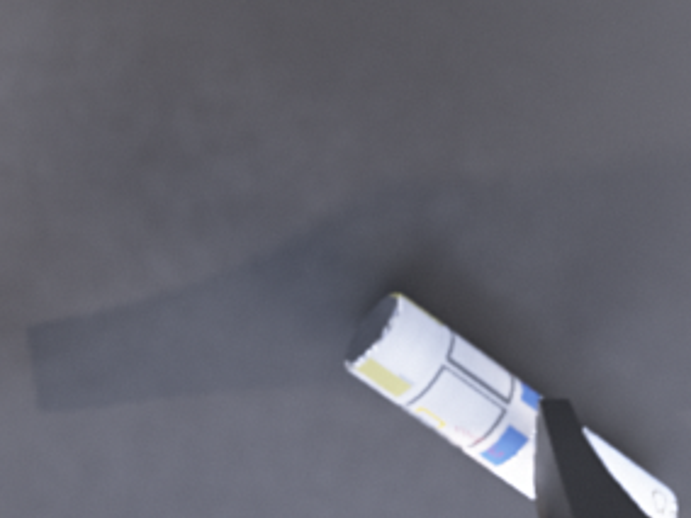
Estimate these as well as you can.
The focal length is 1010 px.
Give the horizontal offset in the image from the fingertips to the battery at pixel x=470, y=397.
28 mm right

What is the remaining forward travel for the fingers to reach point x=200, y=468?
11 mm

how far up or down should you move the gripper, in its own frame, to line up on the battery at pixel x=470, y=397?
5 mm up

